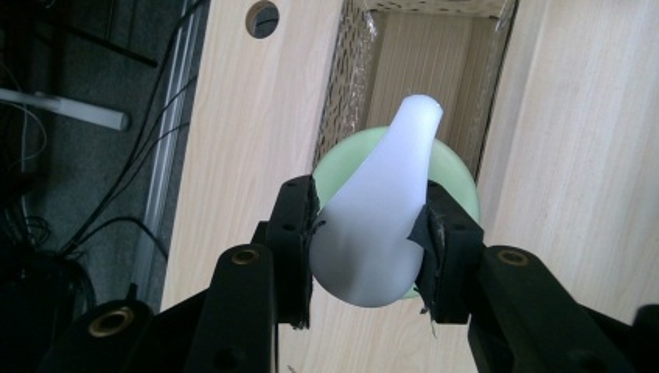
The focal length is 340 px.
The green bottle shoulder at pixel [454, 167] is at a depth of 14 cm.
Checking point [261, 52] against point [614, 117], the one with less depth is point [614, 117].
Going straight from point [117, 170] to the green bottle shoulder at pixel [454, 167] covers 150 cm.
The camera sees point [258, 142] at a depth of 44 cm.
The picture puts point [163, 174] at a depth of 127 cm.
